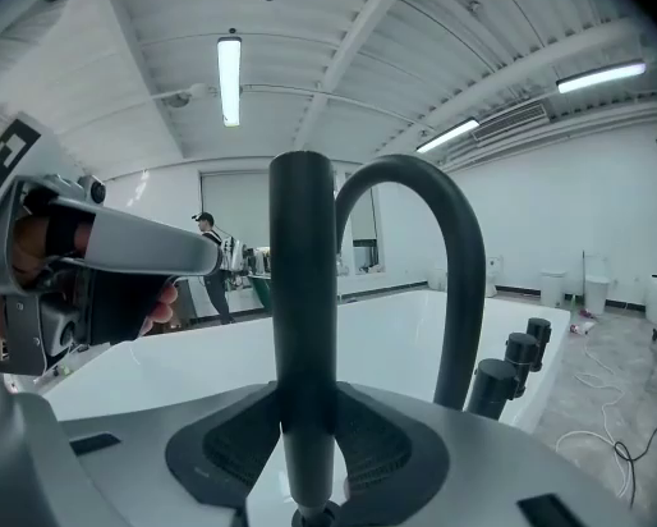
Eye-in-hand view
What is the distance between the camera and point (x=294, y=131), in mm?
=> 2864
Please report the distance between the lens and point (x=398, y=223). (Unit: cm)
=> 431.5
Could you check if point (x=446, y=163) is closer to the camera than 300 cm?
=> No
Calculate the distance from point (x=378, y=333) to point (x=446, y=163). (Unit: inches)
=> 167.9
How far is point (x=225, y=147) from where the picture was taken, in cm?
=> 283.7
